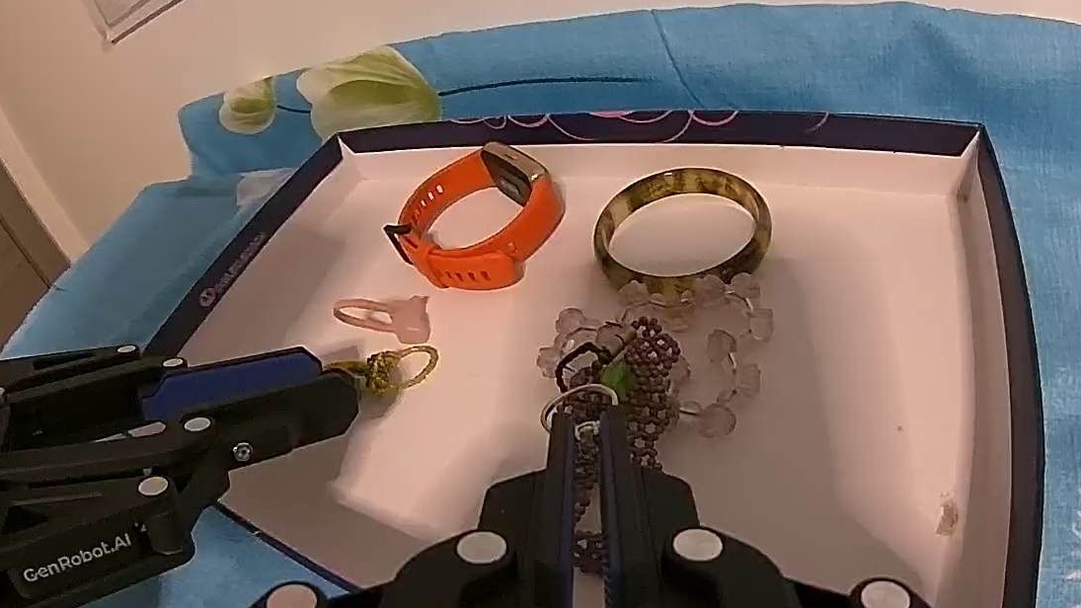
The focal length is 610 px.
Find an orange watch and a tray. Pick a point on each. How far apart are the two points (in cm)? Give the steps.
Orange watch: pixel (492, 264), depth ~ 20.8 cm
Tray: pixel (887, 446), depth ~ 13.8 cm
Difference in the image plane ~ 12.0 cm
Depth difference = 20.8 - 13.8 = 7.0 cm
Straight-line distance = sqrt(difference in the image plane**2 + depth difference**2) = sqrt(12.0**2 + 7.0**2) = 13.9 cm
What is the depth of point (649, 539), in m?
0.08
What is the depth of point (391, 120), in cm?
36.3
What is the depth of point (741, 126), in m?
0.21
